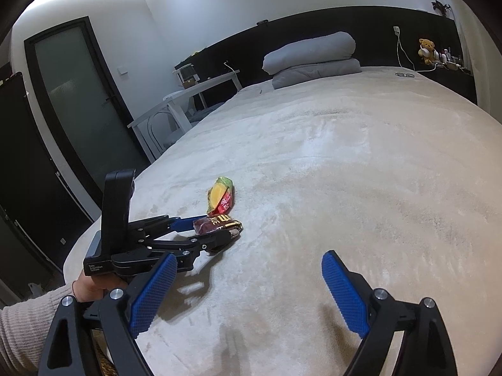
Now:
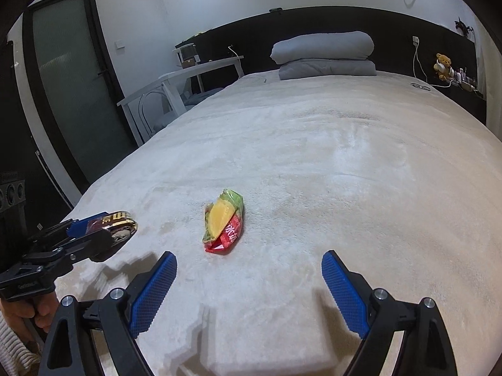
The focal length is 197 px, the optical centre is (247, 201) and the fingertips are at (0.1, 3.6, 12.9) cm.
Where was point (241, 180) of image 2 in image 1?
[233, 171]
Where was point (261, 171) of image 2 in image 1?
[248, 164]
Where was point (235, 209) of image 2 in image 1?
[226, 188]
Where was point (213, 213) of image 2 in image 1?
[212, 193]
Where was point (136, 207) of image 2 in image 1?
[157, 202]
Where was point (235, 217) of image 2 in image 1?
[227, 193]
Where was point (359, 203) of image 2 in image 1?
[312, 172]
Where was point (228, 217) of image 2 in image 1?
[222, 194]
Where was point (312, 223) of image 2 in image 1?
[278, 190]
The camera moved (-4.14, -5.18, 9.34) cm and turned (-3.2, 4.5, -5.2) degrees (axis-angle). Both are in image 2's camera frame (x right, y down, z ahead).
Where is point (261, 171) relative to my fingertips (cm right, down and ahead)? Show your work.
Match in image 1: (248, 164)
Lens distortion: small
With the camera's turn undone = (248, 164) rotated by (3.2, -4.5, 5.2) degrees = (236, 152)
Parallax in x = 236 - 261 = -25 px
Pixels from centre = 236 - 247 = -11 px
Depth = (focal length × move right - pixels from centre × move ahead) / parallax = (197 × (-4.14) - (-11) × 9.34) / (-25) = (-815.58 - (-102.74)) / (-25) = -712.84 / (-25) = 28.5 cm
Right of the camera ≈ 2.0 cm
Down from the camera ≈ -4.5 cm
From the fingertips = (right, down, depth) - fingertips = (2.0, -4.5, 28.5) - (0.1, 3.6, 12.9) = (1.9, -8.1, 15.6) cm
If I closed now, would that point be between the fingertips? no
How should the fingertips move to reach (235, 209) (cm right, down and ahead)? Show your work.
Match in image 1: (226, 188)
Lens distortion: small
With the camera's turn undone = (226, 188) rotated by (3.2, -4.5, 5.2) degrees = (212, 174)
Parallax in y = 174 - 209 = -35 px
Pixels from centre = 174 - 201 = -27 px
Depth = (focal length × move down - pixels from centre × move ahead) / parallax = (197 × (-5.18) - (-27) × 9.34) / (-35) = (-1020.46 - (-252.18)) / (-35) = -768.28 / (-35) = 22.0 cm
Right of the camera = (x - centre x) × depth / focal length = (235 - 247) × 22.0 / 197 = -1.3 cm
Down from the camera = (y - centre y) × depth / focal length = (209 - 201) × 22.0 / 197 = 0.9 cm
From the fingertips = (right, down, depth) - fingertips = (-1.3, 0.9, 22.0) - (0.1, 3.6, 12.9) = (-1.4, -2.7, 9.1) cm
If I closed now, would that point be between the fingertips? no
